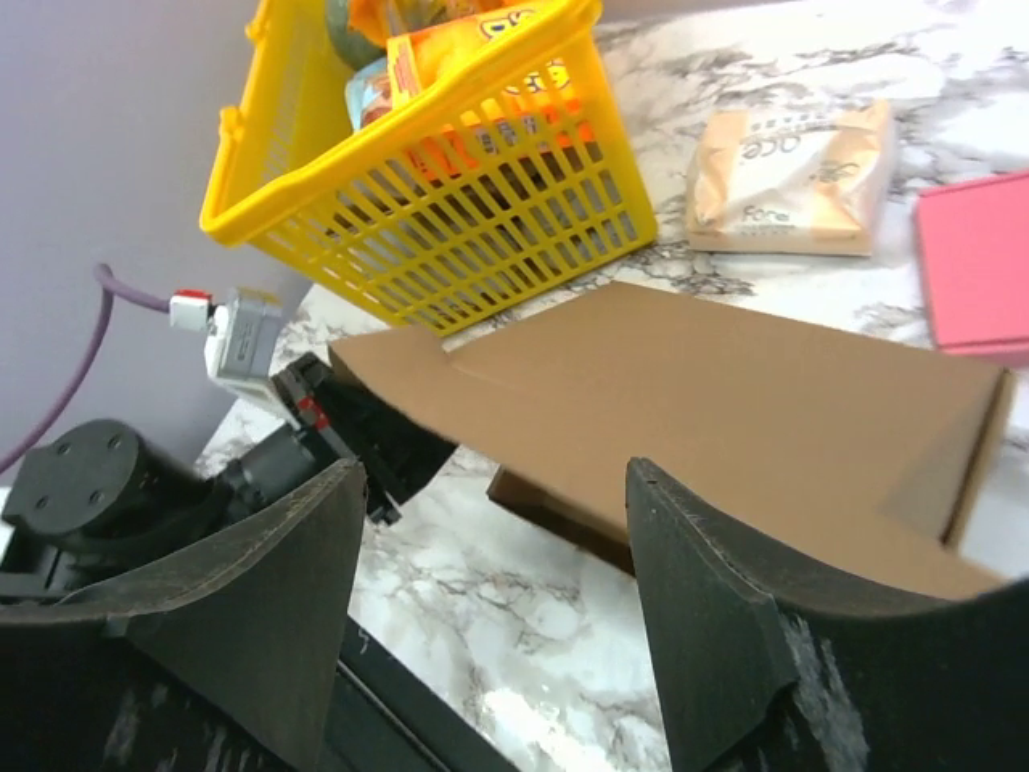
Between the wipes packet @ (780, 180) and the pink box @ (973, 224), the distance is 0.121 metres.
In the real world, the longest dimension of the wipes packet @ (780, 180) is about 0.142 metres.
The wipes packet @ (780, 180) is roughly 0.098 metres across.
